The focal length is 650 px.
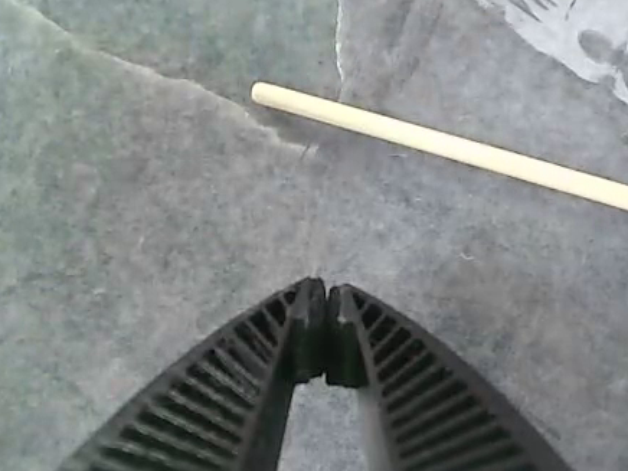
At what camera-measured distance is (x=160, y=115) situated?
0.18m

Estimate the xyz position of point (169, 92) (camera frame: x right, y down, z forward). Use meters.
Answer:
(-0.039, -0.039, 0.179)

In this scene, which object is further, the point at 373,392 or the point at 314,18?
the point at 314,18

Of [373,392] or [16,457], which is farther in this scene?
[16,457]

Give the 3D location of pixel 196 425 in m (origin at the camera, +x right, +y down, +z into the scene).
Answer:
(-0.016, 0.026, 0.095)

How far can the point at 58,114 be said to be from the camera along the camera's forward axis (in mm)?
184

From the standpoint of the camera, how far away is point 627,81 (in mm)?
156

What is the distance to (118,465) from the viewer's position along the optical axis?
3.50 inches

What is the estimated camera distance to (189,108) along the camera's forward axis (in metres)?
0.18

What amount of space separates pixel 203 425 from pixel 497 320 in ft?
0.28

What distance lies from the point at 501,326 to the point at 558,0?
8.4 centimetres

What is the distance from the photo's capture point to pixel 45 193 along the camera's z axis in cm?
18.2

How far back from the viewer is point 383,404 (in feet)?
0.32

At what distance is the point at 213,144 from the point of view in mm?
175

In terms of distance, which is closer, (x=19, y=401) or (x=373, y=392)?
(x=373, y=392)

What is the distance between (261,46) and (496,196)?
0.07 metres

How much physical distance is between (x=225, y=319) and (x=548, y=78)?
10.2 cm
